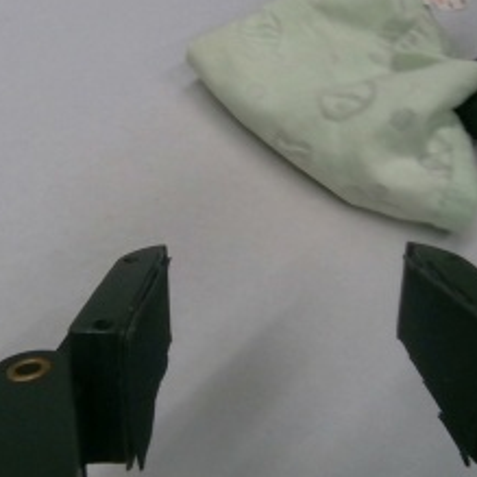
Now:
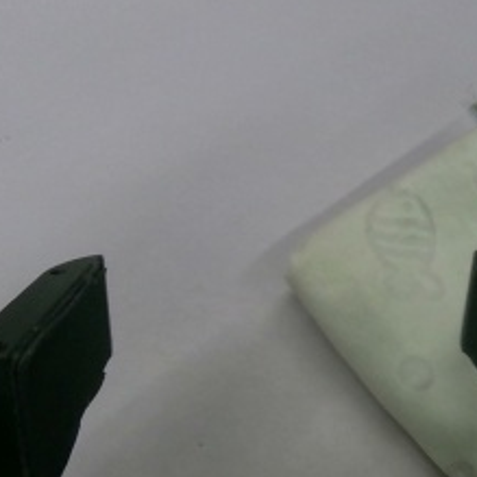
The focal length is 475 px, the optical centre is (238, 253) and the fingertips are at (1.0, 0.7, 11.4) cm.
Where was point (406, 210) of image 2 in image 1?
[262, 19]
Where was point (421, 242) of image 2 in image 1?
[272, 37]
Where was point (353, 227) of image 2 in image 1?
[230, 30]
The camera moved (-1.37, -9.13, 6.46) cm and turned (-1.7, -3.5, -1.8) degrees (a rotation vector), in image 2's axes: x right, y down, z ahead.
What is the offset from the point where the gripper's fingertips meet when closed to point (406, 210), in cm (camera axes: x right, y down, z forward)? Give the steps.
In image 1: (262, 19)
Lens distortion: small
Without the rotation = (262, 19) rotated by (1.7, 3.5, 1.8) degrees = (300, 1)
Shift in y = 1 - 210 = -209 px
Pixels from centre = 1 - 253 = -252 px
Depth = (focal length * move down - pixels from centre * move ahead) / shift = (475 * (-9.13) - (-252) * 6.46) / (-209) = (-4336.75 - (-1627.92)) / (-209) = -2708.83 / (-209) = 13.0 cm
Right of the camera = (x - centre x) * depth / focal length = (406 - 238) * 13.0 / 475 = 4.6 cm
Down from the camera = (y - centre y) * depth / focal length = (210 - 253) * 13.0 / 475 = -1.2 cm
From the fingertips = (right, down, depth) - fingertips = (4.6, -1.2, 13.0) - (1.0, 0.7, 11.4) = (3.6, -1.9, 1.6) cm
Between the fingers? no
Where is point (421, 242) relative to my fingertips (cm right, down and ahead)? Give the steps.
In image 1: (272, 37)
Lens distortion: small
Without the rotation = (272, 37) rotated by (1.7, 3.5, 1.8) degrees = (309, 20)
Shift in y = 20 - 242 = -222 px
Pixels from centre = 20 - 253 = -233 px
Depth = (focal length * move down - pixels from centre * move ahead) / shift = (475 * (-9.13) - (-233) * 6.46) / (-222) = (-4336.75 - (-1505.18)) / (-222) = -2831.57 / (-222) = 12.8 cm
Right of the camera = (x - centre x) * depth / focal length = (421 - 238) * 12.8 / 475 = 4.9 cm
Down from the camera = (y - centre y) * depth / focal length = (242 - 253) * 12.8 / 475 = -0.3 cm
From the fingertips = (right, down, depth) - fingertips = (4.9, -0.3, 12.8) - (1.0, 0.7, 11.4) = (3.9, -1.0, 1.4) cm
Between the fingers? no
